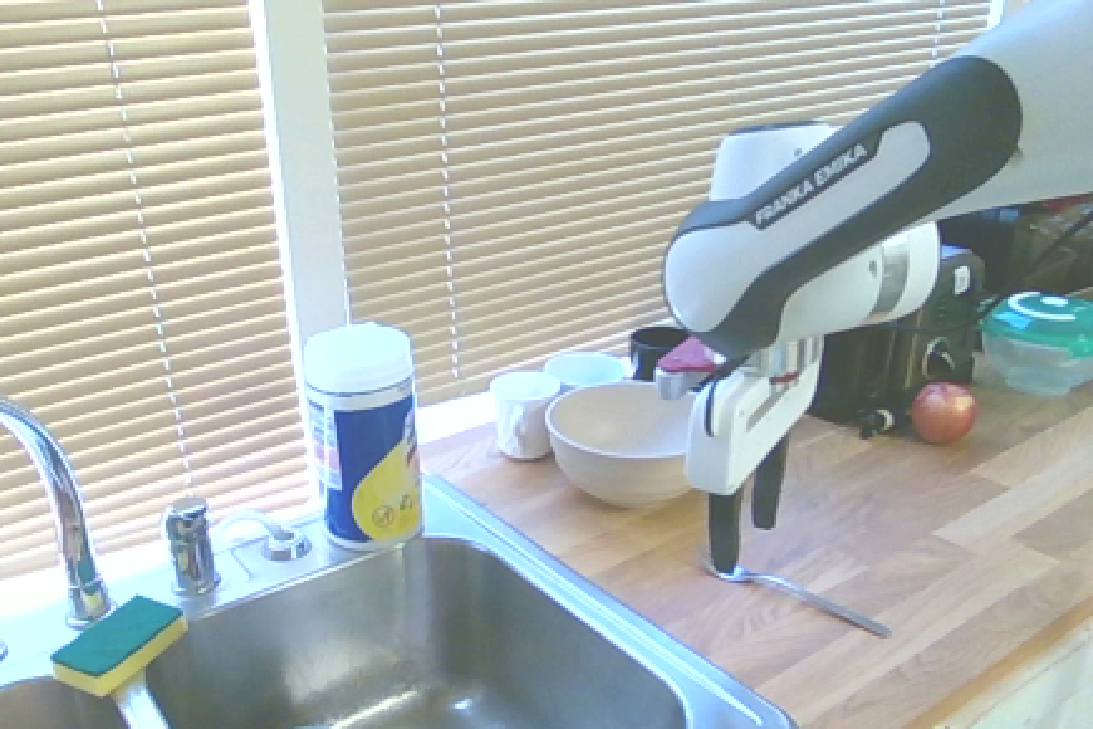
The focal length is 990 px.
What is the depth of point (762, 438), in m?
0.760
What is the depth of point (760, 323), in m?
0.589
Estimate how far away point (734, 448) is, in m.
0.712
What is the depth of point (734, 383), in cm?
72.3
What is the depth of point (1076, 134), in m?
0.431
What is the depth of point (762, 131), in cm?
67.6
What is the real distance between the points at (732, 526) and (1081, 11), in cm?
44.2
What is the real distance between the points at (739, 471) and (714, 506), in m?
0.052
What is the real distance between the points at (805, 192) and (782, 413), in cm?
30.1
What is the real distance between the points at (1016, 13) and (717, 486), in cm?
36.3
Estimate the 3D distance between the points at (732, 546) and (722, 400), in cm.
14.3
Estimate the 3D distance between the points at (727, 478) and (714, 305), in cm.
16.7
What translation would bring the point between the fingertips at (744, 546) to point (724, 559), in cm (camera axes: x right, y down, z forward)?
-3.0, 0.4, -4.2
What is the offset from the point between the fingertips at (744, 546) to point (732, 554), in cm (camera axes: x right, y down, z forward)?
-2.6, -0.1, -4.9
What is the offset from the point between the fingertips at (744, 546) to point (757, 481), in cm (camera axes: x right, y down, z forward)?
1.6, -5.4, 1.6
